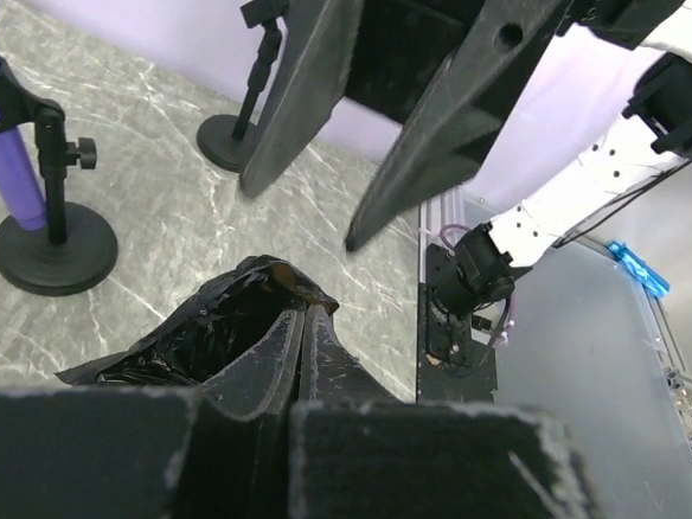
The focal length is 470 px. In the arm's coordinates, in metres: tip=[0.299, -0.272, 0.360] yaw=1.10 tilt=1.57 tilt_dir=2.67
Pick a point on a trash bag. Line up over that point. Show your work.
Trash bag: pixel (235, 308)
Going straight down, the gripper lands at: (173, 511)
Error right in the picture ≈ -0.023 m, ignoring height (the point only appears right of the landing spot because of the viewpoint)
Error up in the picture ≈ -0.003 m
Picture right, in the arm's axes = (cos(yaw), sin(yaw)) = (cos(1.10), sin(1.10)) = (0.454, 0.891)
Picture up, in the arm's axes = (-sin(yaw), cos(yaw)) = (-0.891, 0.454)
Move = error right × picture right + error up × picture up = -0.023 × (0.454, 0.891) + (-0.003) × (-0.891, 0.454) = (-0.008, -0.022) m
Target = tip + move = (0.299, -0.272) + (-0.008, -0.022) = (0.291, -0.294) m
Length of the move = √((-0.008)² + (-0.022)²) = 0.023 m
Lined up before moving (within 0.02 m)? 0.023 ≥ 0.02, so no
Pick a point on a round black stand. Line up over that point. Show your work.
Round black stand: pixel (39, 267)
Going straight down, the gripper lands at: (173, 511)
Error right in the picture ≈ -0.176 m
Error up in the picture ≈ 0.199 m
Picture right, in the arm's axes = (cos(yaw), sin(yaw)) = (cos(1.10), sin(1.10)) = (0.454, 0.891)
Picture up, in the arm's axes = (-sin(yaw), cos(yaw)) = (-0.891, 0.454)
Move = error right × picture right + error up × picture up = -0.176 × (0.454, 0.891) + 0.199 × (-0.891, 0.454) = (-0.257, -0.066) m
Target = tip + move = (0.299, -0.272) + (-0.257, -0.066) = (0.042, -0.338) m
Length of the move = √((-0.257)² + (-0.066)²) = 0.265 m
Lined up before moving (within 0.02 m)? 0.265 ≥ 0.02, so no
